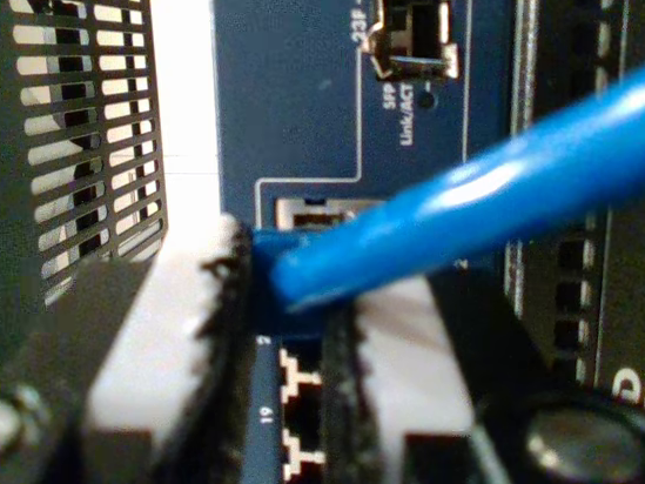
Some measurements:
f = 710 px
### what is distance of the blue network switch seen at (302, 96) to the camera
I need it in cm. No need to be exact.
Looks like 11 centimetres.

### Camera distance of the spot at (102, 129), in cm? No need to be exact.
The depth is 42 centimetres.

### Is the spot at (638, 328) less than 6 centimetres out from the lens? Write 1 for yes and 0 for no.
0

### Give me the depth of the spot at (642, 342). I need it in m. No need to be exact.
0.10 metres from the camera.

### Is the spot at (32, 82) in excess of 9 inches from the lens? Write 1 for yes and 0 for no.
1

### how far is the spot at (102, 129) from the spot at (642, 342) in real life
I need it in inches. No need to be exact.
Looks like 15 inches.

